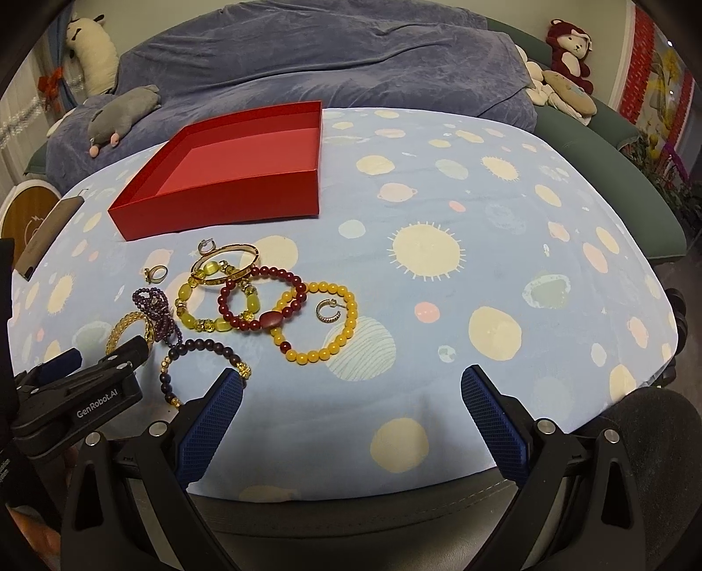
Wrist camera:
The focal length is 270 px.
8 centimetres — is the spot at pixel (x=392, y=423) closer than that to the camera? (yes/no)
no
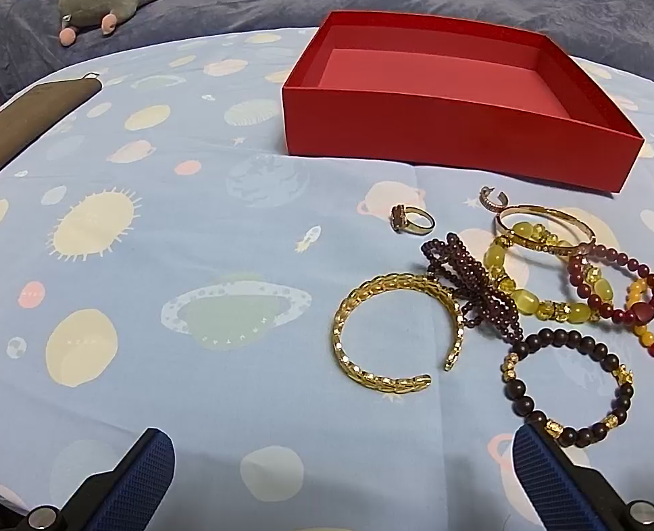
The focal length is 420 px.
20 centimetres — is the spot at pixel (x=134, y=109) closer than that to the camera? (yes/no)
no
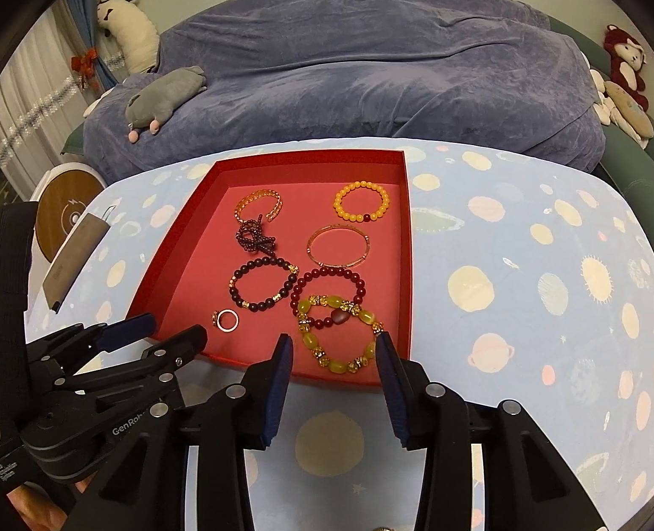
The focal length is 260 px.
100 centimetres — is the spot at pixel (x=329, y=123) closer than that to the camera? (yes/no)
yes
